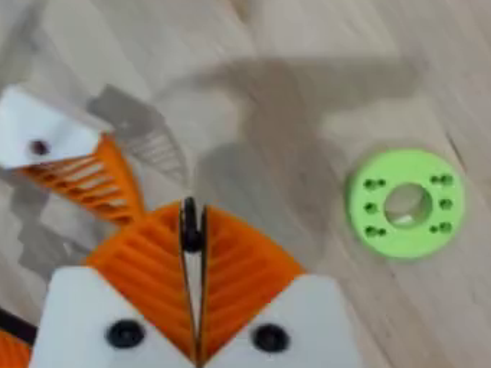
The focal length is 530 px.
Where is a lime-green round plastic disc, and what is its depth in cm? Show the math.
Location: (406, 235)
Edges: (347, 204), (464, 204)
Size in pixels = 464 - 347 = 117 px
Actual size ≈ 8.9 cm
Distance from the camera = focal length * actual size / size in pixels = 530 * 8.9 / 117 = 40.3 cm
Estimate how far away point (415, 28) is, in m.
0.408
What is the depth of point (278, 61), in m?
0.422
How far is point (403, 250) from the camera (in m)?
0.424
